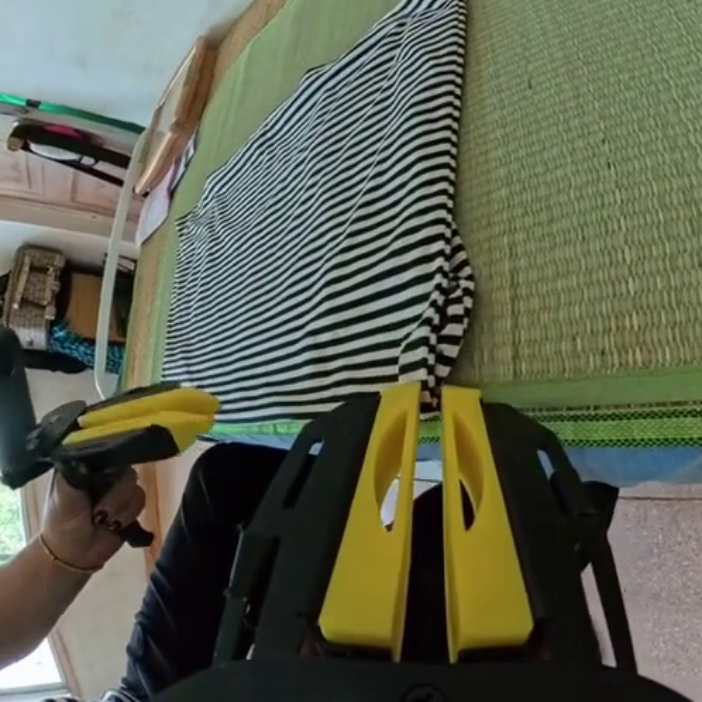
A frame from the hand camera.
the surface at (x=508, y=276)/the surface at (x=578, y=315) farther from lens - The surface at (x=508, y=276)
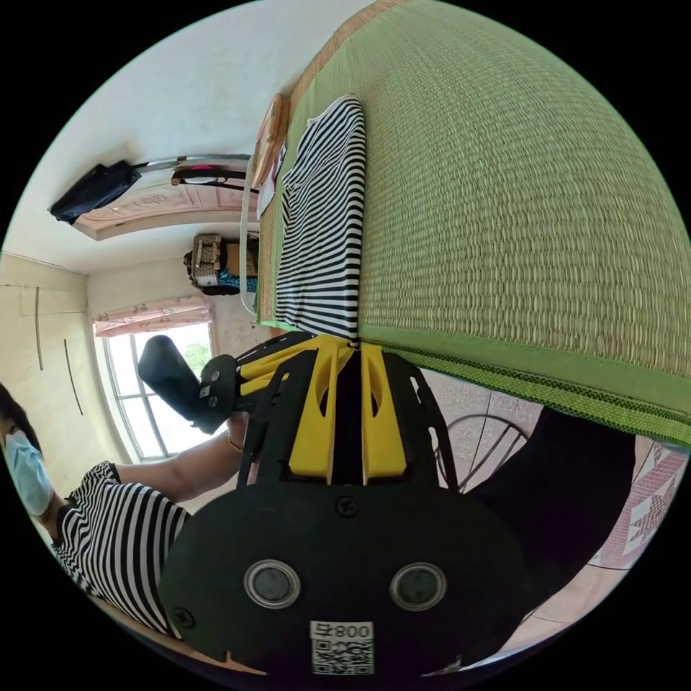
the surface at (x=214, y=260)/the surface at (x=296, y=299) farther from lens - The surface at (x=214, y=260)
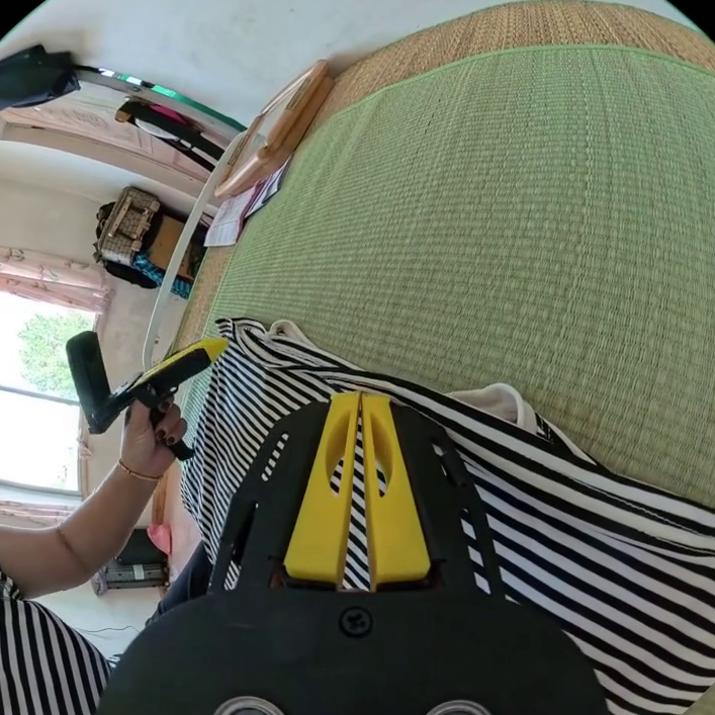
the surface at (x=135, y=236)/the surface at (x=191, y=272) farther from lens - The surface at (x=191, y=272)
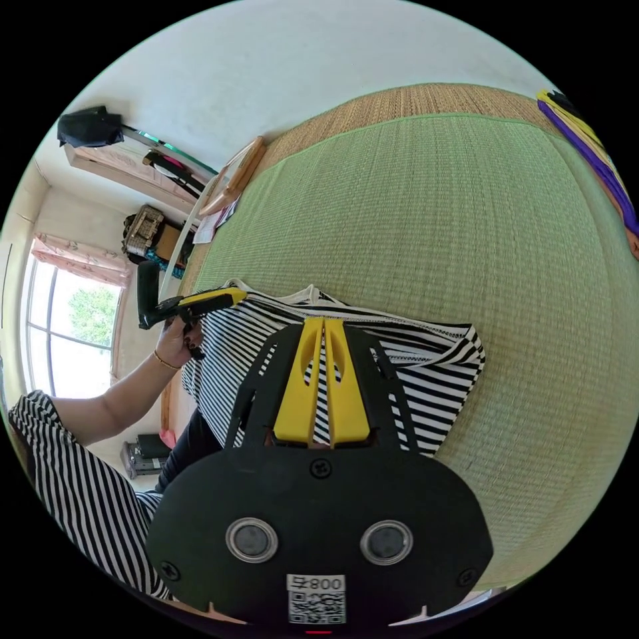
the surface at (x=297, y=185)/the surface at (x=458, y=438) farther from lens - The surface at (x=297, y=185)
